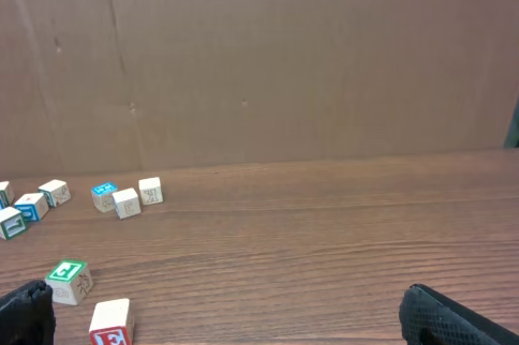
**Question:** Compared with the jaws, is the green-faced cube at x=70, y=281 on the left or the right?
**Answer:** left

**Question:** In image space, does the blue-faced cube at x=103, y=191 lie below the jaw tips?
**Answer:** no

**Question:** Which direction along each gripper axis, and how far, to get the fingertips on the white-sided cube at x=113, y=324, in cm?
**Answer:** left: 10.2; down: 16.1; forward: 13.6

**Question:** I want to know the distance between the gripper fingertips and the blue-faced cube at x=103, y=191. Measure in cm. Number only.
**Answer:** 45.0

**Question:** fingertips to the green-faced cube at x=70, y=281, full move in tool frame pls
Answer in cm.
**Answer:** left: 16.1; down: 16.3; forward: 18.9

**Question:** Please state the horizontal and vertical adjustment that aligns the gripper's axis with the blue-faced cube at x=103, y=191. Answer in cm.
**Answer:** left: 19.3; down: 16.1

